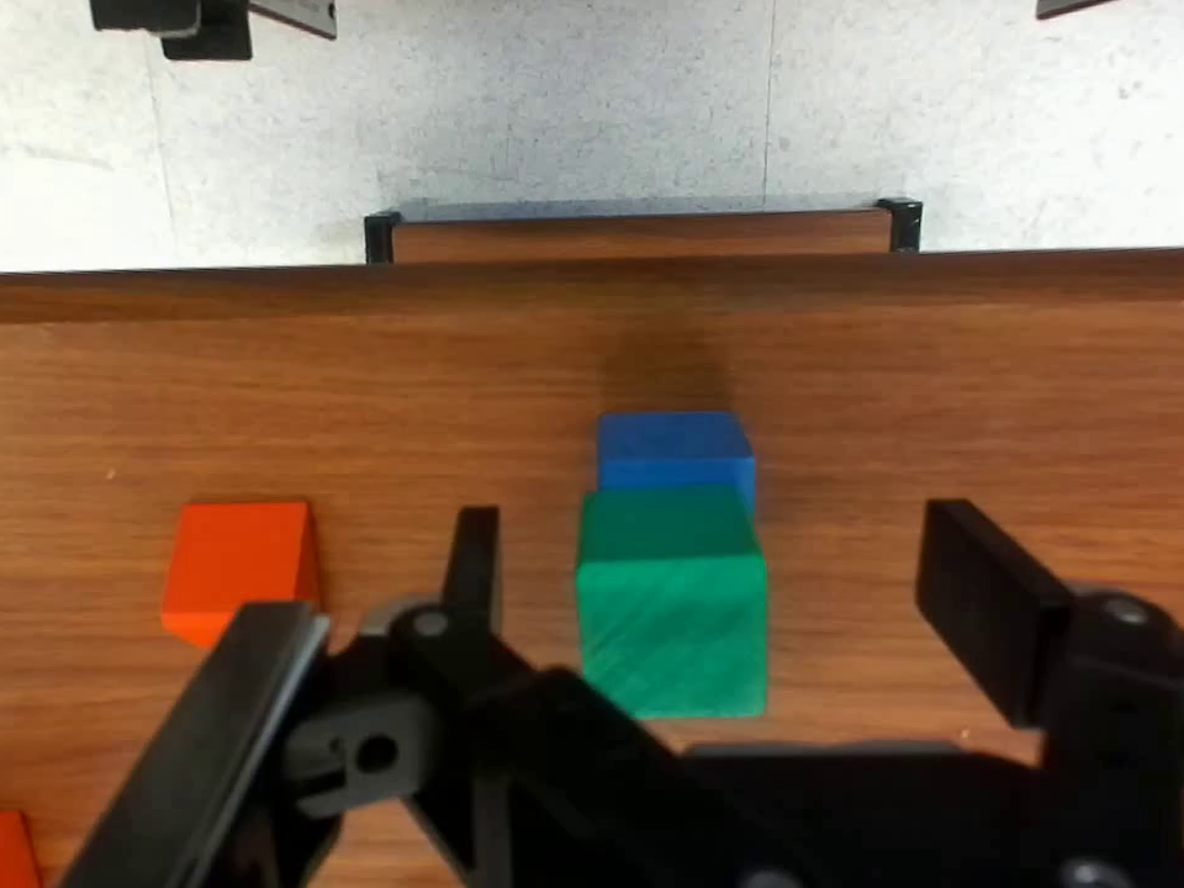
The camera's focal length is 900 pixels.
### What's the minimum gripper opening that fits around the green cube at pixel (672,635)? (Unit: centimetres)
3.1 centimetres

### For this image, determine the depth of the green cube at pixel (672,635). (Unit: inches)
5.9 inches

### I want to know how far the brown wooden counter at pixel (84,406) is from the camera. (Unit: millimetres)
206 millimetres

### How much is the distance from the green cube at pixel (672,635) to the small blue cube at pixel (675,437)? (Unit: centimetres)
4.6 centimetres

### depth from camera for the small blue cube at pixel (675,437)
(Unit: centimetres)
18.2 centimetres

